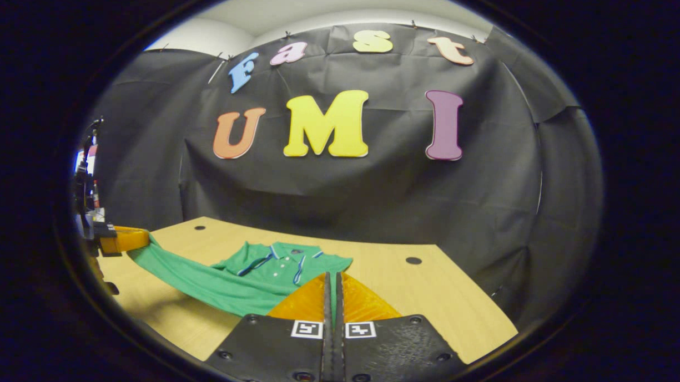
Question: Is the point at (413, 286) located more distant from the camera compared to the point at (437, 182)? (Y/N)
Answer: N

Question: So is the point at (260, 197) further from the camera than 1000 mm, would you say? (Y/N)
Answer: N

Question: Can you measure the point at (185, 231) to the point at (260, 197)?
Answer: 396 mm

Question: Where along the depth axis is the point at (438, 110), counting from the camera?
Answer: 509 mm

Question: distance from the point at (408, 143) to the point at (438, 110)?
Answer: 197 mm

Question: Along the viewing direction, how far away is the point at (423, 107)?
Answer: 524 mm

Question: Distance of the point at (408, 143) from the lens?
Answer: 560 mm

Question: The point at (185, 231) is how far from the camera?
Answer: 513 mm

